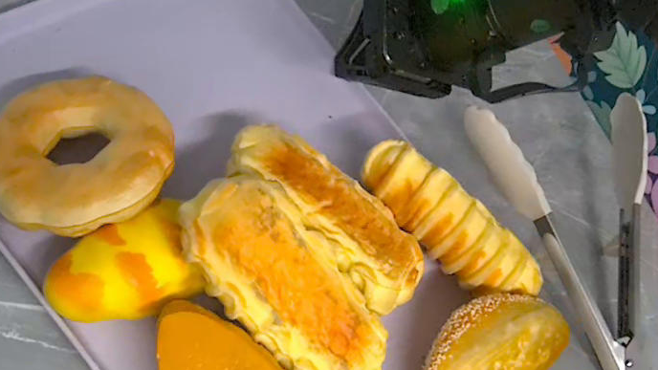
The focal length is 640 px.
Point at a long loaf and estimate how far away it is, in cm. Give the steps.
Location: (436, 209)
Opposite edges: (372, 149), (519, 291)
Apparent size = sqrt((519 - 372)^2 + (291 - 149)^2) = 204 px
Real size ≈ 13.1 cm
Distance from the camera = focal length * real size / apparent size = 640 * 13.1 / 204 = 41.1 cm
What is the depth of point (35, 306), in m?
0.355
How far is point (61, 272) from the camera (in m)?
0.330
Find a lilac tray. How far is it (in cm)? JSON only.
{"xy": [187, 26], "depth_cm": 46.1}
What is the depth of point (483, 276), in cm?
41.9
